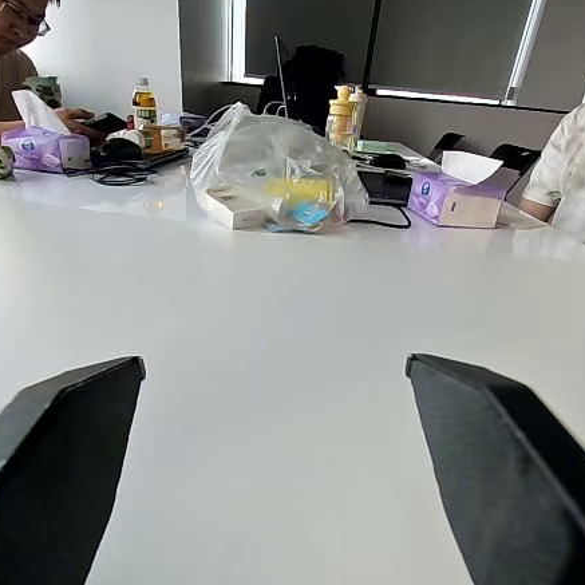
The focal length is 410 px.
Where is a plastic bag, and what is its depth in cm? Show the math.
Pixel: (272, 159)
Edges: (199, 149), (365, 191)
Size in the image = √((365 − 199)² + (191 − 149)²) = 171 px
Real size ≈ 24.7 cm
Distance from the camera = focal length × real size ÷ size in the image = 410 × 24.7 ÷ 171 = 59.2 cm
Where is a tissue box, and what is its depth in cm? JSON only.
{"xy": [43, 150], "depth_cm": 71.4}
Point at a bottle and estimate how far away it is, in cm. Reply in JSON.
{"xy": [143, 99], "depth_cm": 90.6}
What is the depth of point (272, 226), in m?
0.549
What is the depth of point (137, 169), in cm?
79.0
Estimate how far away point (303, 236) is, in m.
0.538
